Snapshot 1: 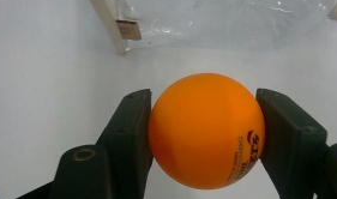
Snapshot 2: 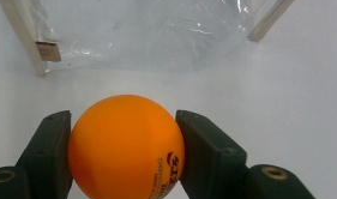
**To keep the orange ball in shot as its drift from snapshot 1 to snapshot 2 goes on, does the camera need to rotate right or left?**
left

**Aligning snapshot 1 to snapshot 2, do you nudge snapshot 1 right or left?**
left

